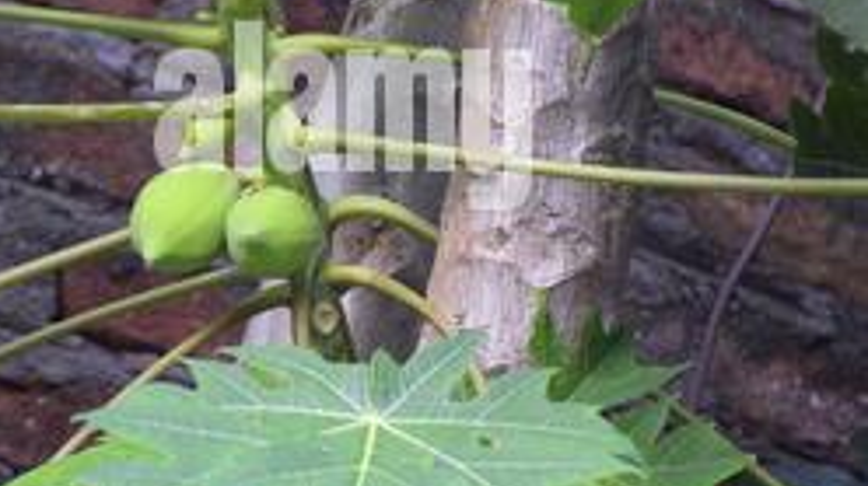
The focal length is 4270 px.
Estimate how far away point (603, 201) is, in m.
3.081
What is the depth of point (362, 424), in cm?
269.2
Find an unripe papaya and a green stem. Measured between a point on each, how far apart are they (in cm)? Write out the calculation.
Unripe papaya: at (183, 218), depth ≈ 295.8 cm
Green stem: at (5, 113), depth ≈ 307.5 cm
Gap in the image plane ≈ 15.2 cm
Depth gap = 307.5 - 295.8 = 11.7 cm
Straight-line distance = √(gap in the image plane² + depth gap²) = √(15.2² + 11.7²) = 19.2 cm
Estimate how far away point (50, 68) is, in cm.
403.4
